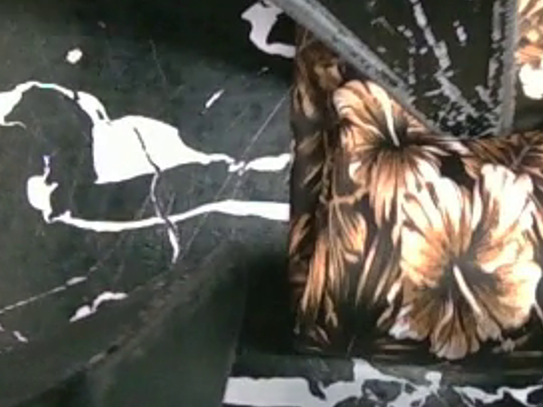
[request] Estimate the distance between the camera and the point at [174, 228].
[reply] 16.0 centimetres.
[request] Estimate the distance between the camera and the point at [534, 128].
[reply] 12.9 centimetres.
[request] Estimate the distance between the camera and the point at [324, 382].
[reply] 15.4 centimetres.
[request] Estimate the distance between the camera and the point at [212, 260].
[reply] 13.3 centimetres.
